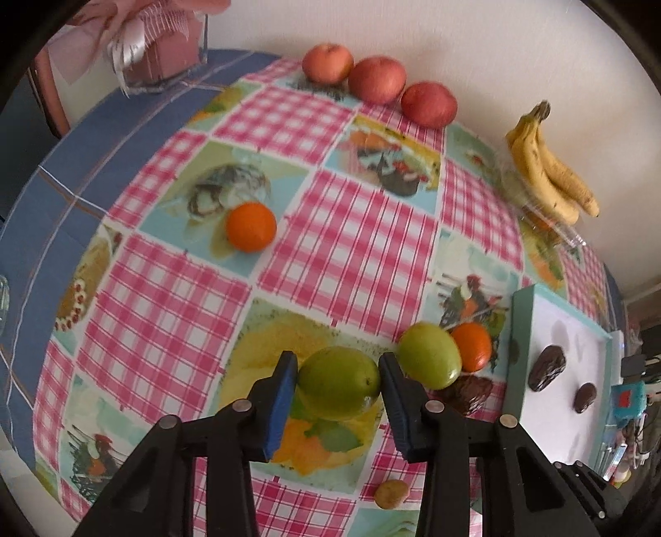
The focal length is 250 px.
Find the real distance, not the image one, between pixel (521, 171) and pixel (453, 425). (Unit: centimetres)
29.9cm.
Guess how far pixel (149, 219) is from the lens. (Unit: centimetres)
16.2cm.
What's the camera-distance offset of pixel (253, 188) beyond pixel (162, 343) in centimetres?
4.9cm.
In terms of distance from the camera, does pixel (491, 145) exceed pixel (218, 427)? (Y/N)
Y.
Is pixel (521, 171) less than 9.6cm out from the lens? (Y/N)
N.
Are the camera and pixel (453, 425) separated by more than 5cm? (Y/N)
Y.
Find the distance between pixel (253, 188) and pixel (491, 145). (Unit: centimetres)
38.7cm.
